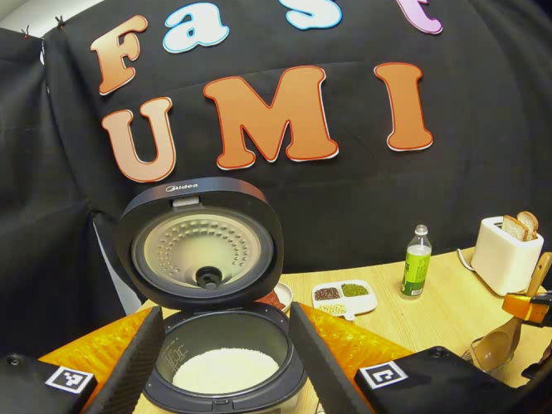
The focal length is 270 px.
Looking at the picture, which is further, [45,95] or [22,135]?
[45,95]

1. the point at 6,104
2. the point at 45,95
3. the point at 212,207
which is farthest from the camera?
the point at 45,95

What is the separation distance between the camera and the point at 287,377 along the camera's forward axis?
0.265 metres

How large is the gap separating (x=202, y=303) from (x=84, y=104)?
1.030 m

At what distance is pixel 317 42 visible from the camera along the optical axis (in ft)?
2.094

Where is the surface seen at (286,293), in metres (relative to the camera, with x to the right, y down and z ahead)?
(0.038, 0.269, 0.698)

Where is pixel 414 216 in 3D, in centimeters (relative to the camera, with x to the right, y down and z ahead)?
(44.3, 3.6, 75.9)

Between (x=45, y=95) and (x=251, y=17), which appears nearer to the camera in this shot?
(x=251, y=17)

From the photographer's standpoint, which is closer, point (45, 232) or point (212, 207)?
point (212, 207)

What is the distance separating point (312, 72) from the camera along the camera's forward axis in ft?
2.195

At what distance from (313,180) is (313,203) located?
0.265 ft

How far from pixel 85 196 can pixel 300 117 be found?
0.964m

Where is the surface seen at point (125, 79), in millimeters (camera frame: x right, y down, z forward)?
(-528, -540, 750)

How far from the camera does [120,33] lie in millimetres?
684

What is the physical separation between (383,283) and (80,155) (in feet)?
4.100

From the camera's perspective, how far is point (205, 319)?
40.6 cm

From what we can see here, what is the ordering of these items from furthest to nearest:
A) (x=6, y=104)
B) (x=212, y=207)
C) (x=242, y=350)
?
(x=6, y=104)
(x=242, y=350)
(x=212, y=207)

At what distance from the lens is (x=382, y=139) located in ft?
2.332

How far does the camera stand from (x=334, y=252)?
84.3cm

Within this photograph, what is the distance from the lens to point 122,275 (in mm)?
1090

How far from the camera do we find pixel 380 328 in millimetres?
498

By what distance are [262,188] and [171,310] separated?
0.492m

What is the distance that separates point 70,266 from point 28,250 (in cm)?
23.1
